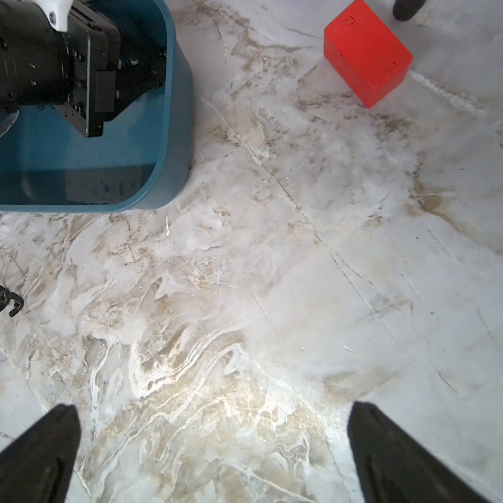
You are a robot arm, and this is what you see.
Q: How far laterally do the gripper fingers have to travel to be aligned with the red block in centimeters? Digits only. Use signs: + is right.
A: 9.9
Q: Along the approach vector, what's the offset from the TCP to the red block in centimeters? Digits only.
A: 16.8
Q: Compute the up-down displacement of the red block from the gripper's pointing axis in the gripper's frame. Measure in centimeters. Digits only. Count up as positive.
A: 11.5
